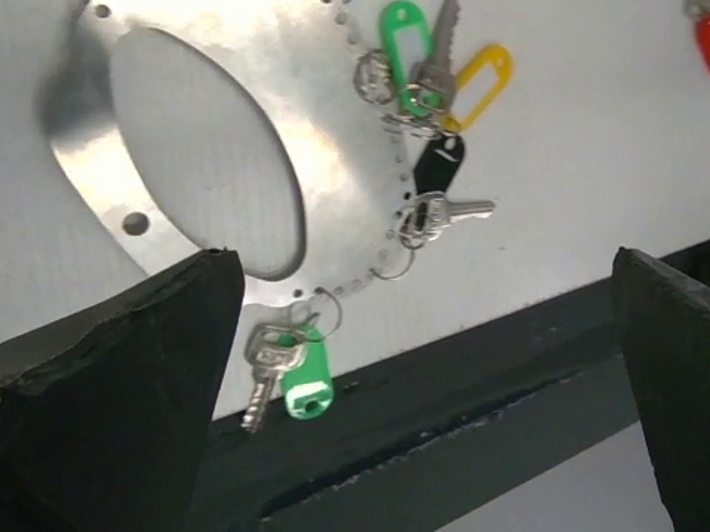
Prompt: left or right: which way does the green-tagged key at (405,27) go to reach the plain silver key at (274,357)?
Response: Left.

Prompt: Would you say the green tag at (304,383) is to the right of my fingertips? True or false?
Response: False.

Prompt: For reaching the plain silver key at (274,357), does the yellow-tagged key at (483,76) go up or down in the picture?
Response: Down.

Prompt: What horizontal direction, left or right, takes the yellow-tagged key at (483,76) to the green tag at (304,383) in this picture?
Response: Left.

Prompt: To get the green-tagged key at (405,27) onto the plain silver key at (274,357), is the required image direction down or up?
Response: Down.

